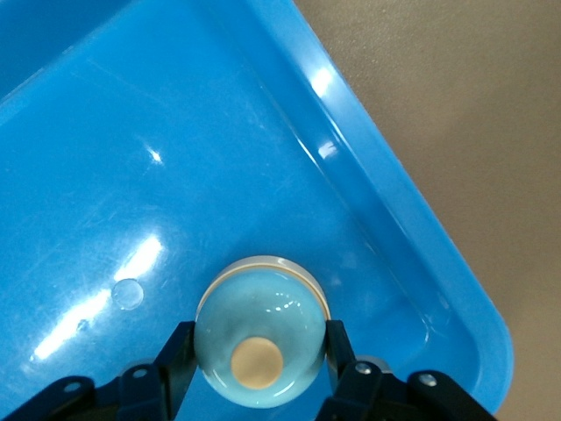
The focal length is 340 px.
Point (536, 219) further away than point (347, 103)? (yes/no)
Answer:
yes
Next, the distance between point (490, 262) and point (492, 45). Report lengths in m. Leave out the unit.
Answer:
0.106
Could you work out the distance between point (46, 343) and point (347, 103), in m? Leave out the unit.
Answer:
0.186
